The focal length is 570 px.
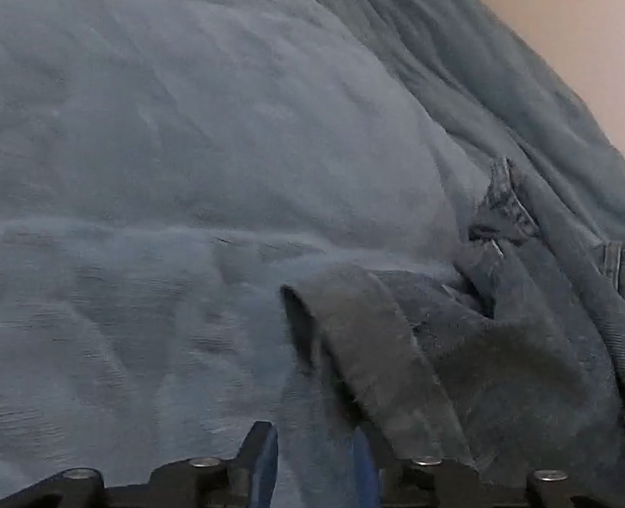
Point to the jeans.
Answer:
(475, 360)

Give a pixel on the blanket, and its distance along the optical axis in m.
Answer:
(17, 154), 0.266 m

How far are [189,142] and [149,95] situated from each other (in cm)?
4.9

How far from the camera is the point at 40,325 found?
20.8 centimetres

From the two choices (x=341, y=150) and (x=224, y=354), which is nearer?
(x=224, y=354)

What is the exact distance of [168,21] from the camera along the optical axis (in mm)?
414

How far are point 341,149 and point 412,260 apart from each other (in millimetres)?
92

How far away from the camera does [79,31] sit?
0.360 meters

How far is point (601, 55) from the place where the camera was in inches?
41.07

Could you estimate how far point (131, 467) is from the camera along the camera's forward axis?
0.191m

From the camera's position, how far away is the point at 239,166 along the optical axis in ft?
1.071

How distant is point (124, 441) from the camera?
7.76 inches

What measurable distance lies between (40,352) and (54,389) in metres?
0.017

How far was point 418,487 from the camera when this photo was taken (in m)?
0.097

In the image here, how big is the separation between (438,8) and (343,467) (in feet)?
3.479

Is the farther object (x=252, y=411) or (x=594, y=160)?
(x=594, y=160)

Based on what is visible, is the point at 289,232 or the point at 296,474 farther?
the point at 289,232

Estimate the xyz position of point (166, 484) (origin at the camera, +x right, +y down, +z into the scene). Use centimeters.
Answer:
(-2.6, 4.0, 9.2)

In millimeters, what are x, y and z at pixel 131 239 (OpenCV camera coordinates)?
(-84, -8, 259)
